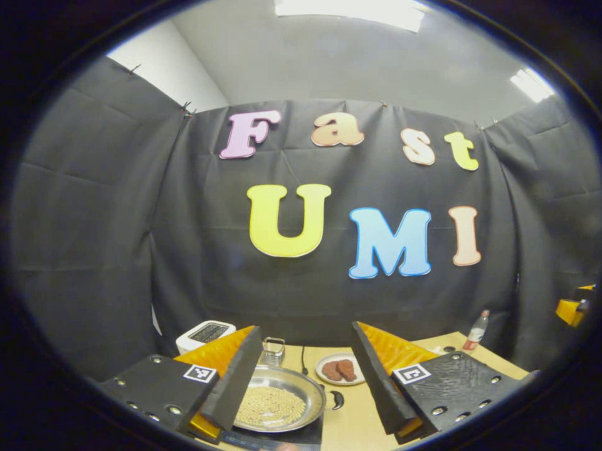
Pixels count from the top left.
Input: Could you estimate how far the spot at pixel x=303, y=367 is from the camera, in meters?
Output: 0.553 meters
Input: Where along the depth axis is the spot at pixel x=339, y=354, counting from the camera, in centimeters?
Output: 61.6 centimeters
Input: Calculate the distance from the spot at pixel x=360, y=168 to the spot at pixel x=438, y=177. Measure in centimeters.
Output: 42.6 centimeters
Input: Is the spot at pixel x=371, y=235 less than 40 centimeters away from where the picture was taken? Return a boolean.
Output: False
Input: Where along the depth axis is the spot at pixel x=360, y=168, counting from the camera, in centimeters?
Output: 85.8 centimeters
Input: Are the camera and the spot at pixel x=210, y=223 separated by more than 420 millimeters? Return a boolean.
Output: True
